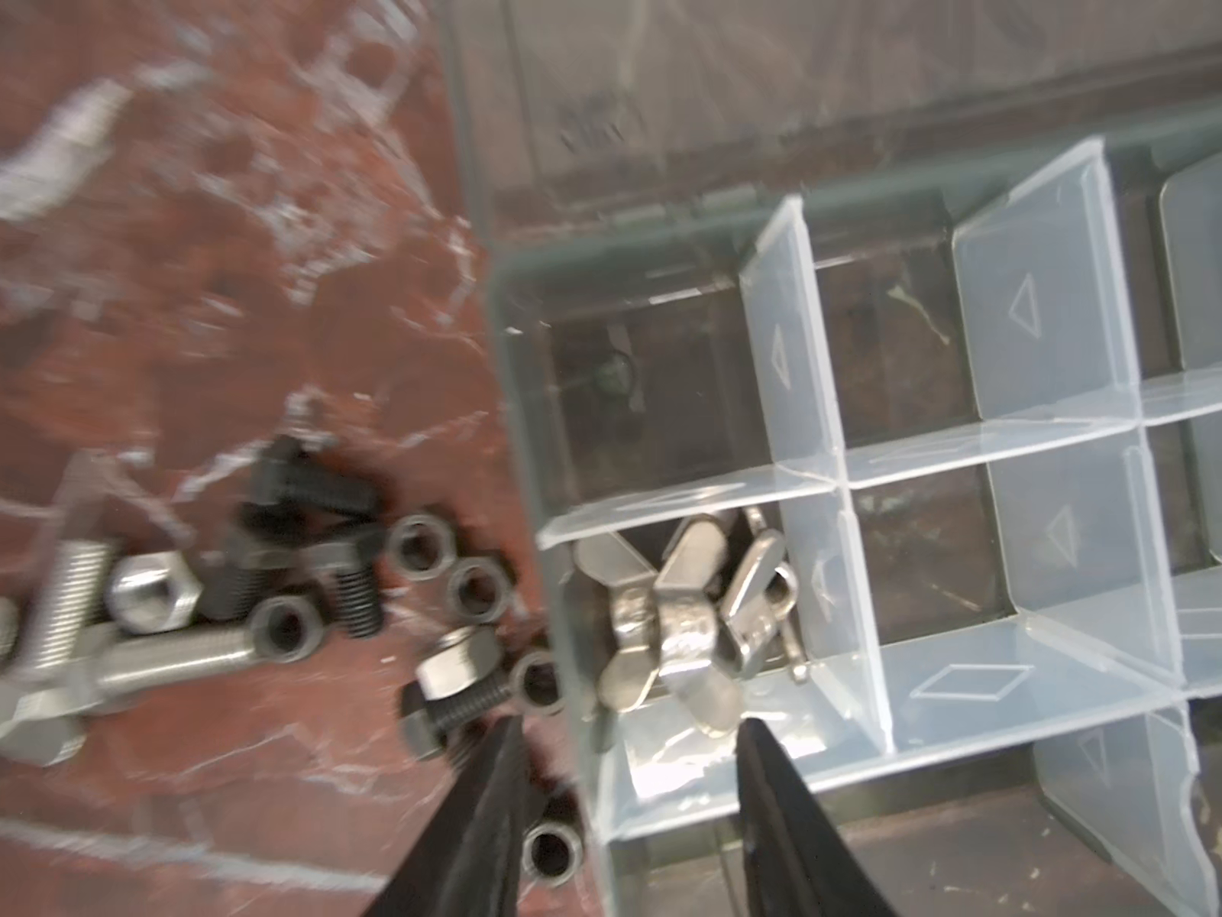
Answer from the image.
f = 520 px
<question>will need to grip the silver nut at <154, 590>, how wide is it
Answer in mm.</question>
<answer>30 mm</answer>
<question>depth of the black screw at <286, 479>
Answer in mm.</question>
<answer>156 mm</answer>
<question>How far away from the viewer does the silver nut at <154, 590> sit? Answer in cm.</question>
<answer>16.6 cm</answer>
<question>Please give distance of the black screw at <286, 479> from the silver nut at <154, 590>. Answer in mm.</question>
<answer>61 mm</answer>
